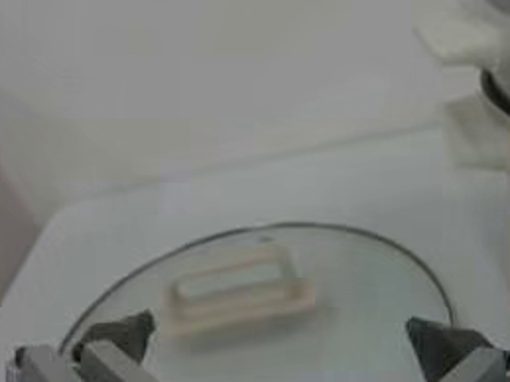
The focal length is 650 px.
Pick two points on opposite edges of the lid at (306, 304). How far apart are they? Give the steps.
Real size ≈ 27.2 cm
Edges: (98, 301), (452, 307)
Size in the image = √((452 − 98)² + (307 − 301)²) = 354 px
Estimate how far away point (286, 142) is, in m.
0.688
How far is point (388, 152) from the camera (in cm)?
64.8
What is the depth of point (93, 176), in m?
0.703
